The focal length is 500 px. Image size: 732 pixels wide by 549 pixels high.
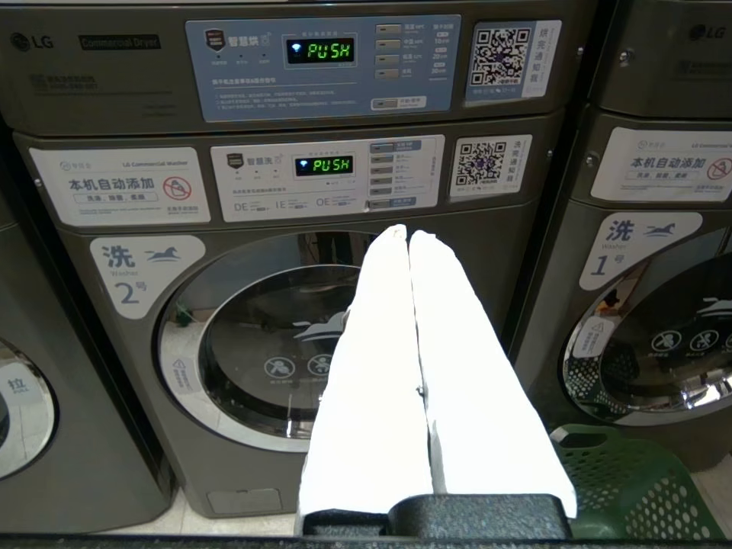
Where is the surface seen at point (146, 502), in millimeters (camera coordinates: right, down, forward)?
(-496, 512, 1106)

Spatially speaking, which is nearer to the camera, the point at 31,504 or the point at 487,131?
the point at 487,131

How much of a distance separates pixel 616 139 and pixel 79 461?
1074mm

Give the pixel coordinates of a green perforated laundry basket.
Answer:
(627, 479)

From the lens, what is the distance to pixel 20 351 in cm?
75.2

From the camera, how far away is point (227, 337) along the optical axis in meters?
0.790

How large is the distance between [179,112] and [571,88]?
462 millimetres

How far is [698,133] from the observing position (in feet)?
2.050

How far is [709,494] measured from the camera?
1.239 m

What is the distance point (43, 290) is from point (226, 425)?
380mm

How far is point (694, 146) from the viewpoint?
2.086 ft

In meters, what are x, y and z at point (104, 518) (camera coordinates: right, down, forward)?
(-0.589, 0.549, 1.101)

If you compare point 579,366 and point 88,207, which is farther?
point 579,366

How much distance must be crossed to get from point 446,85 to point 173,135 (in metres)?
0.308

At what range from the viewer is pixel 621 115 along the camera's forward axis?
0.621 meters

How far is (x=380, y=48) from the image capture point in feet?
1.709

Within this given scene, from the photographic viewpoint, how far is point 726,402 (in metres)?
1.012

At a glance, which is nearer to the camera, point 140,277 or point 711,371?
point 140,277
